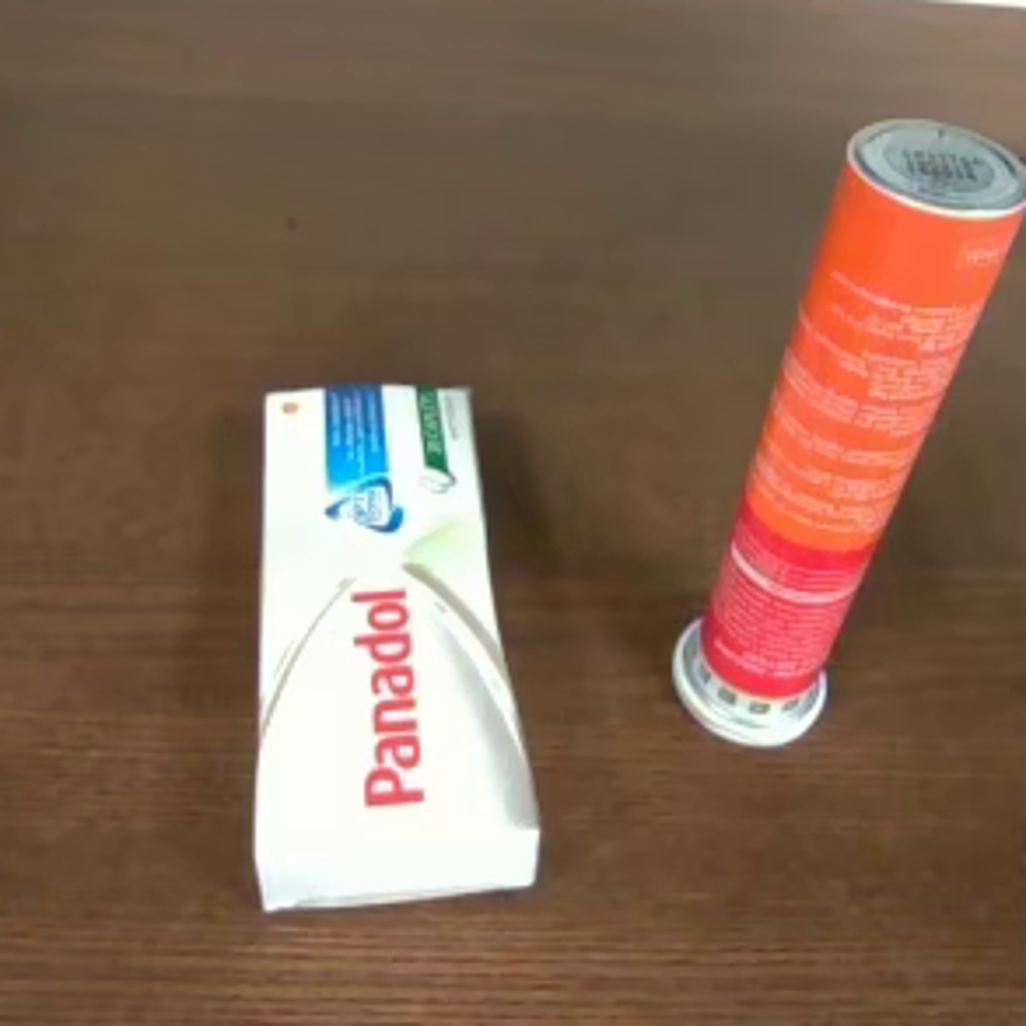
Question: the white Panadol box how wide
Measure in centimeters.
Answer: Roughly 4.8 cm.

